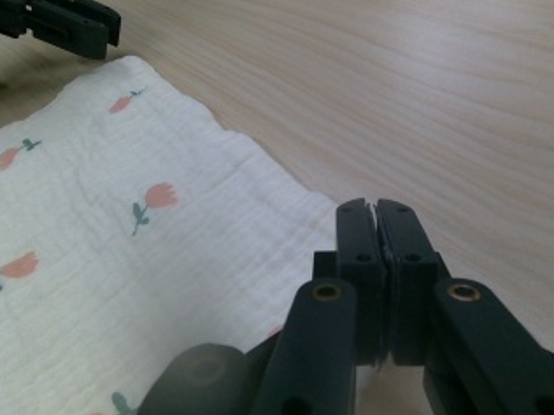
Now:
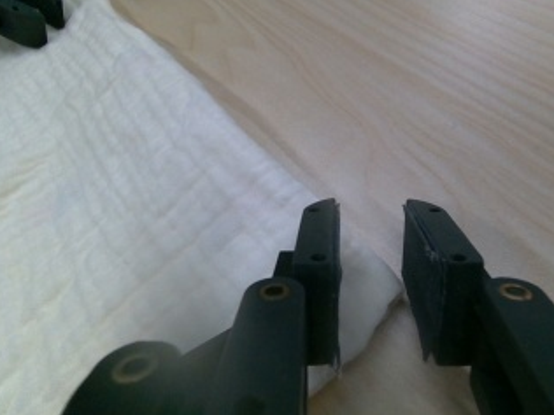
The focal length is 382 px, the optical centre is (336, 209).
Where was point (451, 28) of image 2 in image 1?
[362, 111]
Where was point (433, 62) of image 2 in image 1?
[347, 142]
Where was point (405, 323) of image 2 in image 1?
hidden
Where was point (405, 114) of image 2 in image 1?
[324, 191]
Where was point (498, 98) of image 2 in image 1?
[400, 172]
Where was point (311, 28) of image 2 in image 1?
[245, 115]
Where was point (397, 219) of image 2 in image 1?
hidden
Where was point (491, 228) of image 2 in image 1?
hidden
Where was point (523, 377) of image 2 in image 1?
on the gripper
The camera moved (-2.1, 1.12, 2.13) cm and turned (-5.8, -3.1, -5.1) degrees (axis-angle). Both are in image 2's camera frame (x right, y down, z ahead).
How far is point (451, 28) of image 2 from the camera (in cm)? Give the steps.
In image 1: (362, 111)
Lens distortion: small
Without the rotation = (362, 111) rotated by (5.8, 3.1, 5.1) degrees = (395, 72)
Shift in x = 395 - 451 = -56 px
Pixels from centre = 395 - 336 = 59 px
Depth = (focal length * move right - pixels from centre * move ahead) / shift = (382 * (-2.1) - 59 * 2.13) / (-56) = (-802.2 - 125.67) / (-56) = -927.87 / (-56) = 16.6 cm
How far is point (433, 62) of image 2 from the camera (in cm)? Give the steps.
In image 1: (347, 142)
Lens distortion: small
Without the rotation = (347, 142) rotated by (5.8, 3.1, 5.1) degrees = (376, 103)
Shift in x = 376 - 433 = -57 px
Pixels from centre = 376 - 336 = 40 px
Depth = (focal length * move right - pixels from centre * move ahead) / shift = (382 * (-2.1) - 40 * 2.13) / (-57) = (-802.2 - 85.2) / (-57) = -887.4 / (-57) = 15.6 cm
